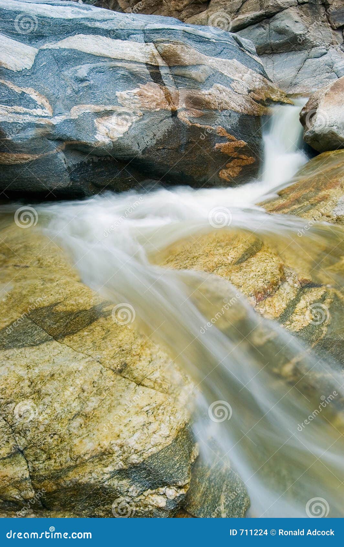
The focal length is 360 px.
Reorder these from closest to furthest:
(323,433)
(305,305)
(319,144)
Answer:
1. (323,433)
2. (305,305)
3. (319,144)

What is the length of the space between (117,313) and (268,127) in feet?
19.8

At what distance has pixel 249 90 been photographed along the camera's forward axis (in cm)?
763

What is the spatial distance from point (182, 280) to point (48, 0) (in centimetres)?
623

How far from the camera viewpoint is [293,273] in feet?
14.6

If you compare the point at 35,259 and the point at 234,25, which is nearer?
the point at 35,259

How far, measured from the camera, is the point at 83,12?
262 inches

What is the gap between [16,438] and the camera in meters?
2.95

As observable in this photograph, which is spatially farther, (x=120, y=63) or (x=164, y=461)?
(x=120, y=63)

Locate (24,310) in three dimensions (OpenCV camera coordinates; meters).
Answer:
(-1.66, 0.42, 4.05)

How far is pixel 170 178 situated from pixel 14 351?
481cm

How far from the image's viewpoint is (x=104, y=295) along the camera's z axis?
14.3 ft

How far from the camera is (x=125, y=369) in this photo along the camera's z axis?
3496 mm

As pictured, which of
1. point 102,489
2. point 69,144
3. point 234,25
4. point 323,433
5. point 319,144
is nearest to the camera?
point 102,489

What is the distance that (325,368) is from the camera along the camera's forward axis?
364 centimetres

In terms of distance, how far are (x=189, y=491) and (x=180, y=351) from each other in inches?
50.6

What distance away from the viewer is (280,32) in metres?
12.4

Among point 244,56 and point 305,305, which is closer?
point 305,305

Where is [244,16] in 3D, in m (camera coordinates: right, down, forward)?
(2.60, -9.17, 12.87)

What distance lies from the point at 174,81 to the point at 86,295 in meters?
4.86

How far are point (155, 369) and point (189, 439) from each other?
72 cm

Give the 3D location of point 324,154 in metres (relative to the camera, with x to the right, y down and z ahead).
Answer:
(3.09, -2.42, 7.33)
